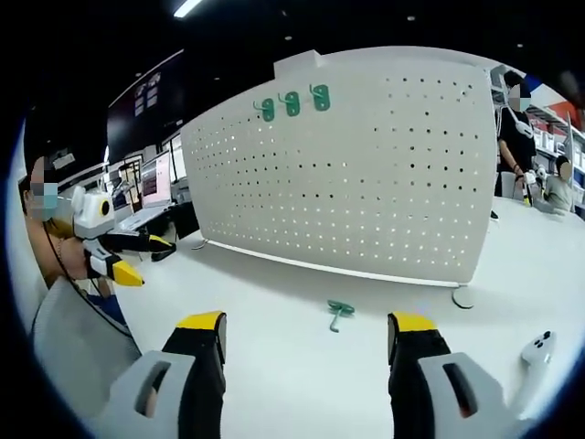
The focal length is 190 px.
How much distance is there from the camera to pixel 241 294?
0.335 metres

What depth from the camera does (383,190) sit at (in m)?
0.271

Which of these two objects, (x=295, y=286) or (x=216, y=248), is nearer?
(x=295, y=286)

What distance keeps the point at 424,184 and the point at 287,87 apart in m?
0.269

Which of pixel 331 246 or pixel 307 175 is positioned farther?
pixel 331 246

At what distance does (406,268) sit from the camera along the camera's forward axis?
299 mm

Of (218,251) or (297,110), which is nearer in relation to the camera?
(297,110)

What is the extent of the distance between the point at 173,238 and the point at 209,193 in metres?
0.352

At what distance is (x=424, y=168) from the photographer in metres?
0.228

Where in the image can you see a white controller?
(532, 351)

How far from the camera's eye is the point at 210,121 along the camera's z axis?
37.3 cm

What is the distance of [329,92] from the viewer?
0.244m

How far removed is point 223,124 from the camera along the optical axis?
0.361 m

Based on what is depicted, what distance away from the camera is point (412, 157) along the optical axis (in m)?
0.230

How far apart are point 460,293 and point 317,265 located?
28.9 centimetres

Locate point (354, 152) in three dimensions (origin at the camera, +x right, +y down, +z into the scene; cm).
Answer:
(7.6, -10.8, 26.8)

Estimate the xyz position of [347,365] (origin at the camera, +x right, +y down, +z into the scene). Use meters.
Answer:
(0.054, 0.172, 0.186)

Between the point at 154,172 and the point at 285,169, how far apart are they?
0.785 metres
